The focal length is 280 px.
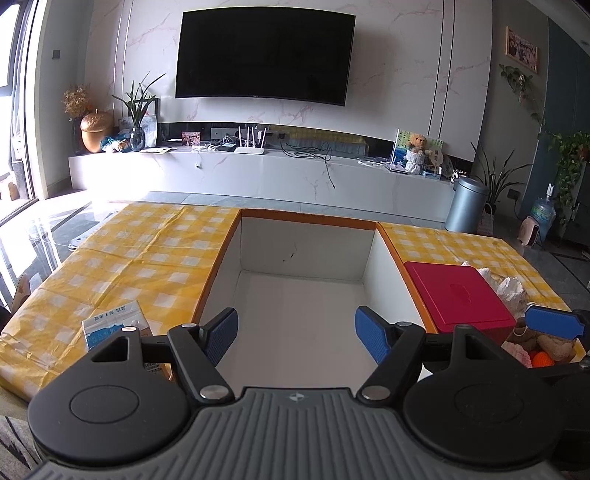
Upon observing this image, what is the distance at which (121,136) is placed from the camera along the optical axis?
5.588 feet

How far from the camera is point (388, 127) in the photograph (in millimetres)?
1752

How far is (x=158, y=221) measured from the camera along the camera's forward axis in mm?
566

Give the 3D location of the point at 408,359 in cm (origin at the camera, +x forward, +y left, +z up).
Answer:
(7.2, -3.3, -3.3)

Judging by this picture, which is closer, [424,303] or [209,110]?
[424,303]

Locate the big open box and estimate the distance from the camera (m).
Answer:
[302,255], 0.416 m

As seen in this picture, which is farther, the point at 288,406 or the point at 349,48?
the point at 349,48

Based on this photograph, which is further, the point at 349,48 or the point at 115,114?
the point at 115,114

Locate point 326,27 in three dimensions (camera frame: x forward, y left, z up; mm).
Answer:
(1337, -193, 1384)

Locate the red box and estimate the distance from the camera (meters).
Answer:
(457,295), 0.253 meters

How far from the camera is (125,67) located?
1.505m

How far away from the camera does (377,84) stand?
160.1 cm

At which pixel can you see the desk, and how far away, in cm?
(140, 259), 43.8 cm

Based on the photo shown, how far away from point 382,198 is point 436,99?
2.884 ft

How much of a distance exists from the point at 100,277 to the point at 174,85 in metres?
1.834

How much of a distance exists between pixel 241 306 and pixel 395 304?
0.661ft

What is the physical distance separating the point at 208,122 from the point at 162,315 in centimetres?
180.9

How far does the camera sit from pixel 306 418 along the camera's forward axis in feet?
0.173

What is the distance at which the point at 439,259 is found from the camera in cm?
53.9

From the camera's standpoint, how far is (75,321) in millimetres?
286

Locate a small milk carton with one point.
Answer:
[114, 325]
